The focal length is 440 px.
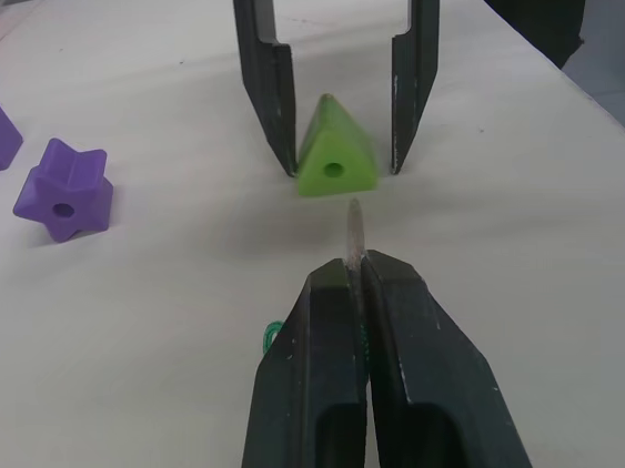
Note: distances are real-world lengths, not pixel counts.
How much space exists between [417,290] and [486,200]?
0.307 feet

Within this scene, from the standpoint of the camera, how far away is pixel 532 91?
0.200m

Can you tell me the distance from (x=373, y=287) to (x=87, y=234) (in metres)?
0.145

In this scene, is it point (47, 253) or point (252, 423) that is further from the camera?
point (47, 253)

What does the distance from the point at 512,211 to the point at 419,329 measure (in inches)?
3.94

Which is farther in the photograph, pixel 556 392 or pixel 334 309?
pixel 556 392

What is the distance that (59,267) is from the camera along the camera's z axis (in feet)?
0.554

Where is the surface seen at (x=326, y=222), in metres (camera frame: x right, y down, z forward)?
(0.005, -0.004, 0.161)

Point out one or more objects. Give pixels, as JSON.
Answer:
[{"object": "lace", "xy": [355, 232]}]

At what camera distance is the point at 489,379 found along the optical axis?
6.2cm

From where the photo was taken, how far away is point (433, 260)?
141 millimetres

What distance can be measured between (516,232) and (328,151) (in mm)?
71

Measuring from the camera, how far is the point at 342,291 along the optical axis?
0.079m

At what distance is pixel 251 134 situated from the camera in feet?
0.696

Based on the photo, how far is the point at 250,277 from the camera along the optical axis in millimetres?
148

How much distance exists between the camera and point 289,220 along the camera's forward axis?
0.165 m

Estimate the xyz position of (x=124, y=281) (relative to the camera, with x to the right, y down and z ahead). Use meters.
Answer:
(-0.068, 0.017, 0.158)

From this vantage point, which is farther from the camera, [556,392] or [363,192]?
[363,192]
